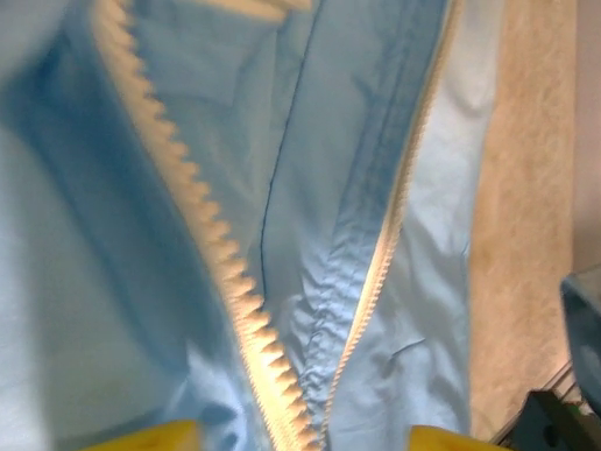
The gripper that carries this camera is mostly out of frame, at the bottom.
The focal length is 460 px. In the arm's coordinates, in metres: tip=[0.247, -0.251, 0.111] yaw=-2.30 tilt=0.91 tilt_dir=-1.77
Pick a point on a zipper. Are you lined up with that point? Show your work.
Zipper: pixel (398, 194)
Going straight down, the gripper lands at: (128, 379)
Gap right in the picture ≈ 0.114 m
Gap up in the picture ≈ 0.067 m
Picture right, in the arm's axes = (cos(yaw), sin(yaw)) = (cos(-2.30), sin(-2.30)) = (-0.666, -0.746)
Picture up, in the arm's axes = (-sin(yaw), cos(yaw)) = (0.746, -0.666)
Move = gap right · picture right + gap up · picture up = 0.114 · (-0.666, -0.746) + 0.067 · (0.746, -0.666) = (-0.026, -0.130) m
New position = tip + move = (0.247, -0.251) + (-0.026, -0.130) = (0.221, -0.381) m
Distance to move = √((-0.026)² + (-0.130)²) = 0.133 m
Lined up (within 0.02 m)? 0.133 ≥ 0.02, so no
